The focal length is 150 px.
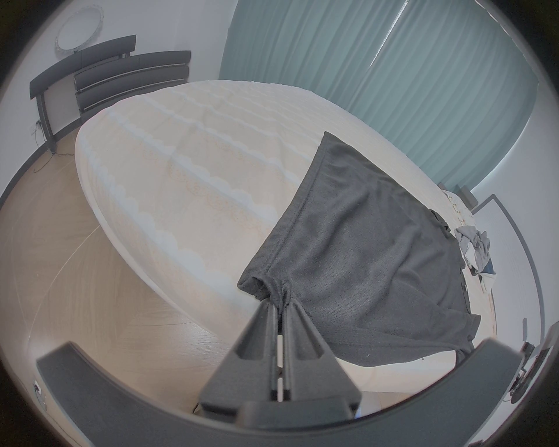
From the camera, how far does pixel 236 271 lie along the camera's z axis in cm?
11.5

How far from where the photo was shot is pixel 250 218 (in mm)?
139

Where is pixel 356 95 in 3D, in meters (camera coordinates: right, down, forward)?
(0.741, -1.230, 1.067)

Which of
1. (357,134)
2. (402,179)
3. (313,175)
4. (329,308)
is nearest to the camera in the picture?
(329,308)

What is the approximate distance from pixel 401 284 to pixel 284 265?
6.22 inches

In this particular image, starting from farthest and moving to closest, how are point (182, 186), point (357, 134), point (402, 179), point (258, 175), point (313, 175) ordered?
point (357, 134) → point (402, 179) → point (313, 175) → point (258, 175) → point (182, 186)

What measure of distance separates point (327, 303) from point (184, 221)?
139 mm

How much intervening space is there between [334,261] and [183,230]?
0.138 metres

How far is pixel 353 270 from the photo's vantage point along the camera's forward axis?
0.137 meters

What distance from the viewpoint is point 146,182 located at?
0.399 feet

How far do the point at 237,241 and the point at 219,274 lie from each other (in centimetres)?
3.0

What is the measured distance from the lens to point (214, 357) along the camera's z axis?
1.146ft

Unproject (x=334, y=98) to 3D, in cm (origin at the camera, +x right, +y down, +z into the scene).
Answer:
(56.1, -124.4, 118.3)

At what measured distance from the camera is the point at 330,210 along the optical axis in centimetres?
16.9

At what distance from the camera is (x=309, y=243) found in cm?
13.5

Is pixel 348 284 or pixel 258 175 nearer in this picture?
pixel 348 284

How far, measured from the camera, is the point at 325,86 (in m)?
1.141

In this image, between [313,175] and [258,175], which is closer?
[258,175]

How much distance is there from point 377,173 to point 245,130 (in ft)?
0.929

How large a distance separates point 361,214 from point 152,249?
241 millimetres

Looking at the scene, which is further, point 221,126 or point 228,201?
point 221,126

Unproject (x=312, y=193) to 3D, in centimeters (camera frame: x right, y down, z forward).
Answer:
(4.2, -3.8, 18.1)

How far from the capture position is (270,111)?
333 millimetres
